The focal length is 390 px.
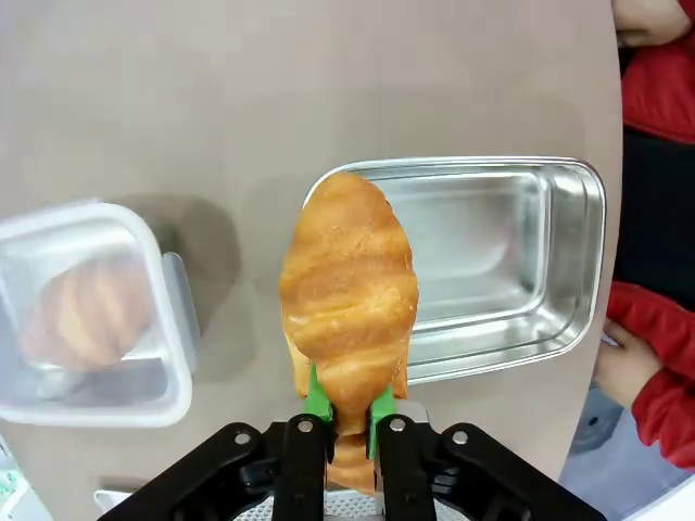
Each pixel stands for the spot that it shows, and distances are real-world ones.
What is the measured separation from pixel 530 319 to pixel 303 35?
0.24 meters

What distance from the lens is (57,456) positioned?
274 millimetres

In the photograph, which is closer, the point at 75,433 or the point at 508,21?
the point at 508,21

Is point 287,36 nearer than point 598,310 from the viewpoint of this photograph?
Yes

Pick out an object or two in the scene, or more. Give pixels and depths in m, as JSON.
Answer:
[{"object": "croissant", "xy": [350, 287], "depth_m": 0.119}, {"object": "airtight container", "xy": [164, 403], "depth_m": 0.207}, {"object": "steel pan", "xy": [565, 262], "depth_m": 0.248}]

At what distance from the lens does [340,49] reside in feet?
0.71

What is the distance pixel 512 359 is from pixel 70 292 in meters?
0.28

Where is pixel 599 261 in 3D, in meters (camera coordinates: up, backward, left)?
(0.004, -0.215, -0.159)

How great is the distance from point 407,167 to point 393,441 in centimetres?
14.4

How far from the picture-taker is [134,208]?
22.8 cm

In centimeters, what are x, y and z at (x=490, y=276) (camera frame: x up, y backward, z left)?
(-0.6, -26.9, -10.1)

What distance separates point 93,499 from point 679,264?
60.8 centimetres

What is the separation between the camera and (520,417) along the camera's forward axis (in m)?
0.32

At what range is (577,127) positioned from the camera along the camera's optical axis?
0.25 metres

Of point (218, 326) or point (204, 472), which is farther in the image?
point (218, 326)

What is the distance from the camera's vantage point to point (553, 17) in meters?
0.22

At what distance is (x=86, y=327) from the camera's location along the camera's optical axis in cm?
20.2

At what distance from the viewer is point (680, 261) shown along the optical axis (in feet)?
0.86
